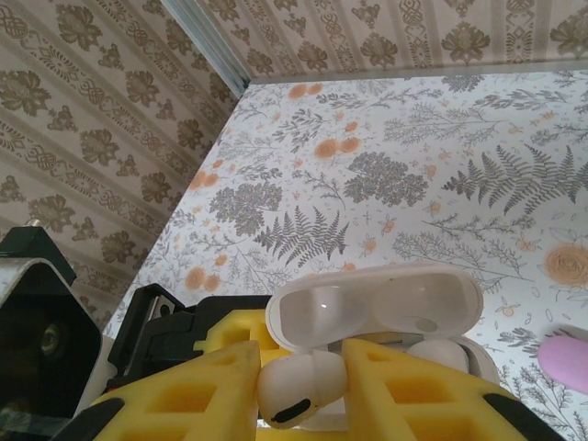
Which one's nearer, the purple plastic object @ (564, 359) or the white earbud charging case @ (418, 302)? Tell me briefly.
The white earbud charging case, it seems.
